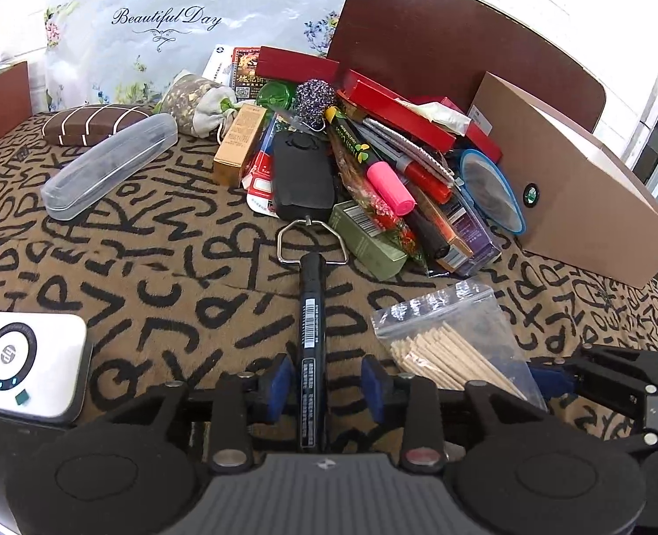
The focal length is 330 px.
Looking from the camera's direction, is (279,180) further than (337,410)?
Yes

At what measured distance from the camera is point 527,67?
14.27 inches

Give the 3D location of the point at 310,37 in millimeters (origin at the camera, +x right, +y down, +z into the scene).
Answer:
(-24, -303, 351)

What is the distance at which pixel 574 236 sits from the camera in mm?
264

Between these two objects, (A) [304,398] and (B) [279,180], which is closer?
(A) [304,398]

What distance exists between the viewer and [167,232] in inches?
8.01

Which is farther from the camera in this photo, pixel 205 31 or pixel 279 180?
pixel 205 31

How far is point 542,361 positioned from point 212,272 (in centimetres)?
23.7

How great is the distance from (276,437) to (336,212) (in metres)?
0.151

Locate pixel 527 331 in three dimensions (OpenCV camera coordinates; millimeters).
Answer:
(152, 47, 214)

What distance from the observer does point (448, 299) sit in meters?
0.177

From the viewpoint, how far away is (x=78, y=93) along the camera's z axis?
1.163 feet

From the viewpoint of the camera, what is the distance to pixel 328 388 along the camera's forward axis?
0.153 metres

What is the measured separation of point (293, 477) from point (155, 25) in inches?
20.06

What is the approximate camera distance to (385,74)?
39.3cm

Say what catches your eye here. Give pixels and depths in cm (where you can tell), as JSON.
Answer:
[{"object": "black marker", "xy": [311, 337], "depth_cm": 15.3}, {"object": "clear case", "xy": [110, 166]}, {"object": "cardboard box", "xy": [572, 183], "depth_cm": 22.1}, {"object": "pink highlighter", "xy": [389, 183], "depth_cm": 21.3}]

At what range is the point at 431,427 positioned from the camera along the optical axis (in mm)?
68

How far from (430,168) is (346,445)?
0.195m
